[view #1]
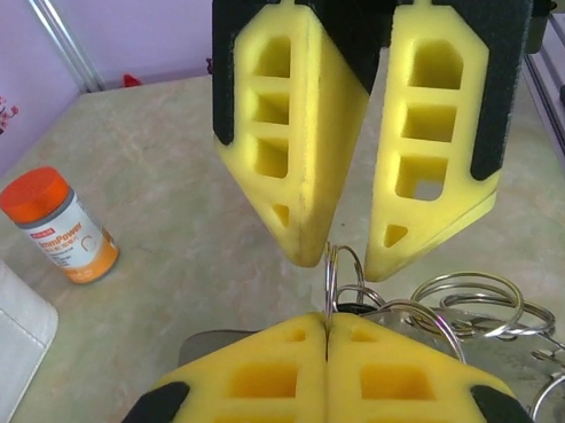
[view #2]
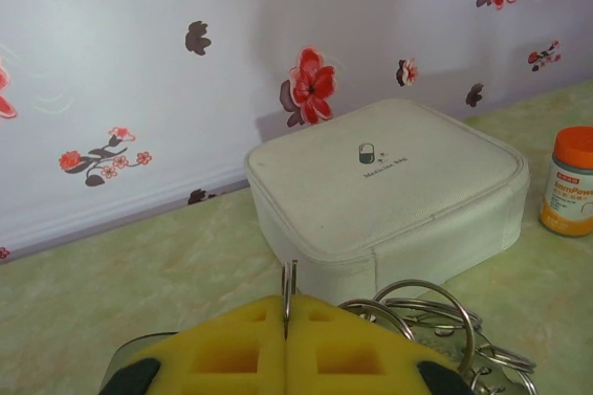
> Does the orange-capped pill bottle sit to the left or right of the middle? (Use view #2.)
right
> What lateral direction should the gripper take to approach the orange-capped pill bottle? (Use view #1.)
left
